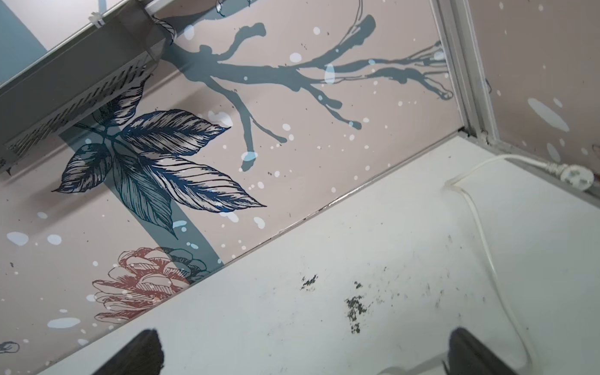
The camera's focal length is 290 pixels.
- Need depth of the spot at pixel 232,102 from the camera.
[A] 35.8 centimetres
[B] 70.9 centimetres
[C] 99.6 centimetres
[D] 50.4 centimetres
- [D]
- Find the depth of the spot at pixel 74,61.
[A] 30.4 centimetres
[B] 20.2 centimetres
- [A]
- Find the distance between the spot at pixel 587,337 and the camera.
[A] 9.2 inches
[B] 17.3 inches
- [A]
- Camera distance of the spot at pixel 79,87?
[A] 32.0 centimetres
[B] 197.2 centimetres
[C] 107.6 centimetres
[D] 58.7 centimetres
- [A]
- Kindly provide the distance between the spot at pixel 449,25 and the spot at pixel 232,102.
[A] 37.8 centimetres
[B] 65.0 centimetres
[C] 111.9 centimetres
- [A]
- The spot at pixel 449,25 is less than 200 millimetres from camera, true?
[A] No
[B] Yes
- [A]
